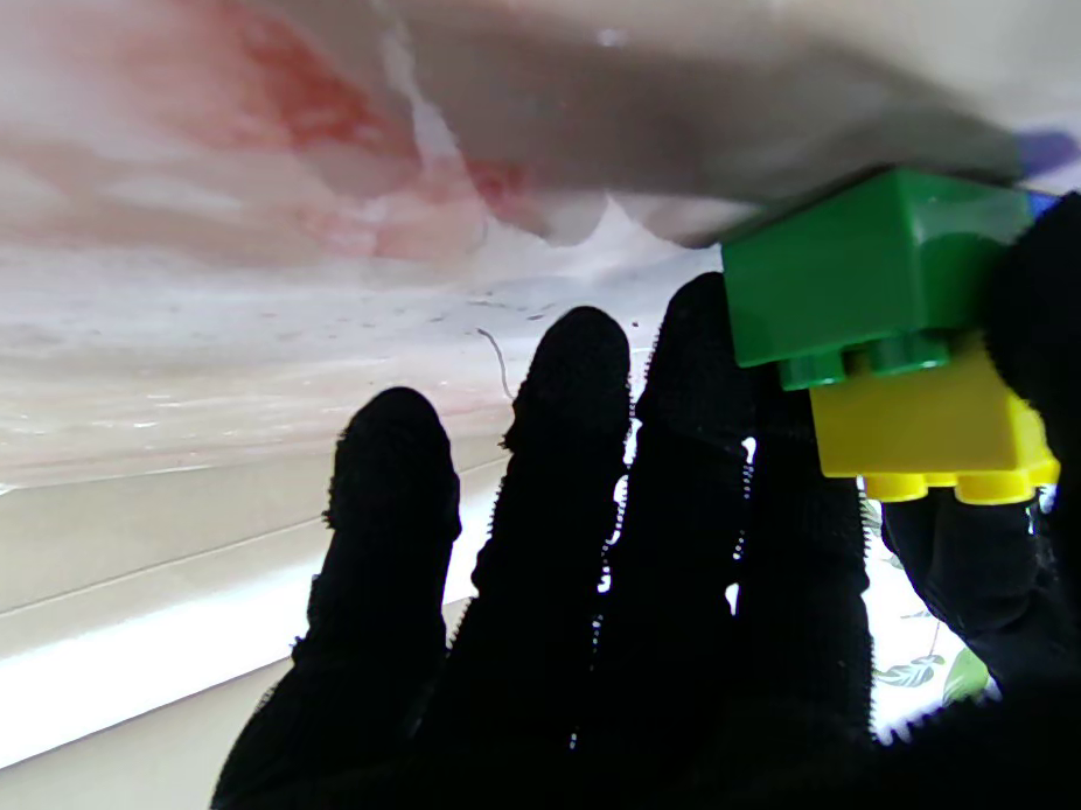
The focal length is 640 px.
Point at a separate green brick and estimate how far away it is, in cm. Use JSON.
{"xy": [851, 277], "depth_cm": 8.2}
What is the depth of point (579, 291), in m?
0.112
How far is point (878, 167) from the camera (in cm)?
7.7
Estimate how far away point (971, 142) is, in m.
0.074
